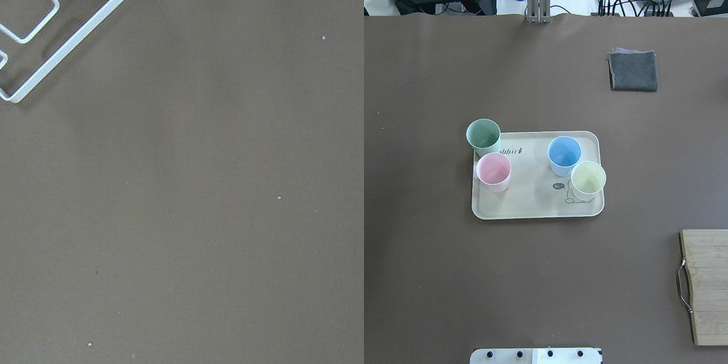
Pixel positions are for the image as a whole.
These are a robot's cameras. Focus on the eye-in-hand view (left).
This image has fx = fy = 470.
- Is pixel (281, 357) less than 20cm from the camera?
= No
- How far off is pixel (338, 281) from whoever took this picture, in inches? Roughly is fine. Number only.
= 15
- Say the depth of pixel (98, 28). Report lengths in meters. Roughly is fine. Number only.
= 0.39
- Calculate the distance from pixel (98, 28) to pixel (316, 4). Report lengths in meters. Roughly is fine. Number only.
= 0.17
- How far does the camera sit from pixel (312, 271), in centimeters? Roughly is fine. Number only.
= 37
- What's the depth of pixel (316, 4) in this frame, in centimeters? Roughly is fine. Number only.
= 37
